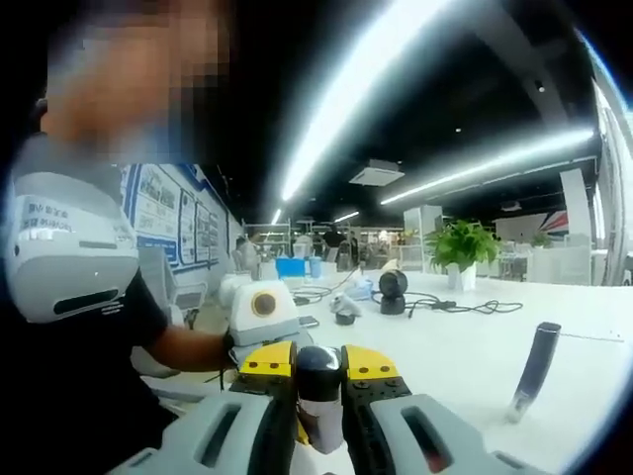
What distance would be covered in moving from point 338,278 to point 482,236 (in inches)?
35.41

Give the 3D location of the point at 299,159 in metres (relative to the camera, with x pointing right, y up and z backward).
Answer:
(-0.439, 1.352, -3.239)

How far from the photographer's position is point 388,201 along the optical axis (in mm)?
4862

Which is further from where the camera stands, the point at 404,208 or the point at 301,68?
the point at 404,208

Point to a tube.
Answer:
(535,367)

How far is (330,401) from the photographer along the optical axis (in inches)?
3.40

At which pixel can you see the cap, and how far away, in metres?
[318, 362], 0.087 metres

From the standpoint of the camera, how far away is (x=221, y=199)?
424.4 cm

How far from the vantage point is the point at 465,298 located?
0.657 metres

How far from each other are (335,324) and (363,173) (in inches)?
147.22

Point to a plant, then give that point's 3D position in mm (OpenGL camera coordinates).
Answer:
(460, 252), at (559, -45, -741)

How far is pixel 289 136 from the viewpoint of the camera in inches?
107.76

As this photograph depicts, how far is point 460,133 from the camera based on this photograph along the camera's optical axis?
239.9 cm

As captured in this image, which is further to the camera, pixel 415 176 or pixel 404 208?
pixel 404 208

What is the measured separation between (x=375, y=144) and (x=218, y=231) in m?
3.615

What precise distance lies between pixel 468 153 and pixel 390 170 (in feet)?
5.205

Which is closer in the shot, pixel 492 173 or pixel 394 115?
pixel 394 115

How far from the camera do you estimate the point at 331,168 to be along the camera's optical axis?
4022 mm

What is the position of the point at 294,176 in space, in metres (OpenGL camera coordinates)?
(-0.616, 1.273, -3.905)

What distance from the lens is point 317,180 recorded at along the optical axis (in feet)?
14.940
